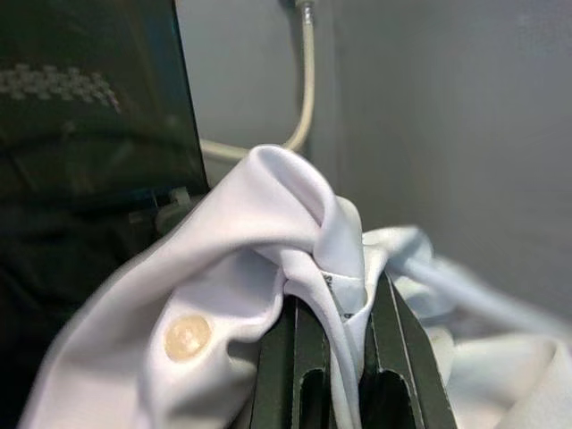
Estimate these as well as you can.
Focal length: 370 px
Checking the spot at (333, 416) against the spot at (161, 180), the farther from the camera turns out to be the spot at (161, 180).
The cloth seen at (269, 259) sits 8.0 cm from the camera.
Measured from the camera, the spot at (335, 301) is 7.4 cm away.
